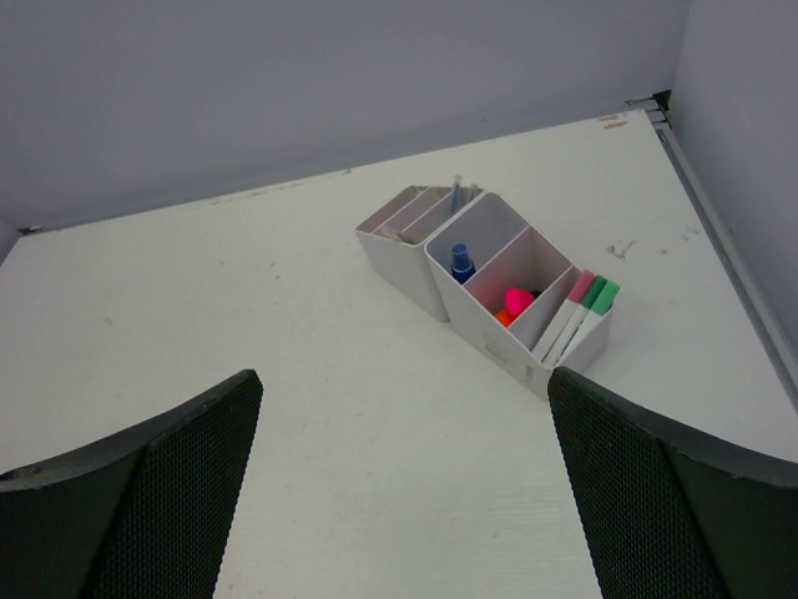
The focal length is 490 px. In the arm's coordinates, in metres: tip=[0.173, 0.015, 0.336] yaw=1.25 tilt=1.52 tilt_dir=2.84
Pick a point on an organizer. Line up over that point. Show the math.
Organizer: pixel (511, 255)
Spot straight below the gripper: (510, 559)
Gap right in the image: about 0.040 m
Gap up in the image: about 0.245 m
Image right, in the arm's axes = (cos(yaw), sin(yaw)) = (cos(1.25), sin(1.25)) = (0.315, 0.949)
Image up, in the arm's axes = (-sin(yaw), cos(yaw)) = (-0.949, 0.315)
Move = gap right * image right + gap up * image up = 0.040 * (0.315, 0.949) + 0.245 * (-0.949, 0.315) = (-0.220, 0.115) m
Goal = tip + move = (0.173, 0.015) + (-0.220, 0.115) = (-0.047, 0.130) m
Length of the move = sqrt((-0.220)^2 + 0.115^2) = 0.248 m
Lined up before moving (within 0.02 m)? 0.248 >= 0.02, so no
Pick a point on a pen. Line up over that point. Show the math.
Pen: pixel (582, 283)
Spot straight below the gripper: (510, 559)
Gap right in the image: about 0.098 m
Gap up in the image: about 0.207 m
Image right, in the arm's axes = (cos(yaw), sin(yaw)) = (cos(1.25), sin(1.25)) = (0.315, 0.949)
Image up, in the arm's axes = (-sin(yaw), cos(yaw)) = (-0.949, 0.315)
Move = gap right * image right + gap up * image up = 0.098 * (0.315, 0.949) + 0.207 * (-0.949, 0.315) = (-0.166, 0.158) m
Goal = tip + move = (0.173, 0.015) + (-0.166, 0.158) = (0.007, 0.173) m
Length of the move = sqrt((-0.166)^2 + 0.158^2) = 0.229 m
Lined up before moving (within 0.02 m)? 0.229 >= 0.02, so no
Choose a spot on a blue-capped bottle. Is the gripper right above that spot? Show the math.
Blue-capped bottle: pixel (464, 268)
Spot straight below the gripper: (510, 559)
Gap right in the image: about -0.005 m
Gap up in the image: about 0.225 m
Image right, in the arm's axes = (cos(yaw), sin(yaw)) = (cos(1.25), sin(1.25)) = (0.315, 0.949)
Image up, in the arm's axes = (-sin(yaw), cos(yaw)) = (-0.949, 0.315)
Move = gap right * image right + gap up * image up = -0.005 * (0.315, 0.949) + 0.225 * (-0.949, 0.315) = (-0.215, 0.066) m
Goal = tip + move = (0.173, 0.015) + (-0.215, 0.066) = (-0.042, 0.081) m
Length of the move = sqrt((-0.215)^2 + 0.066^2) = 0.225 m
Lined up (within 0.02 m)? 0.225 >= 0.02, so no
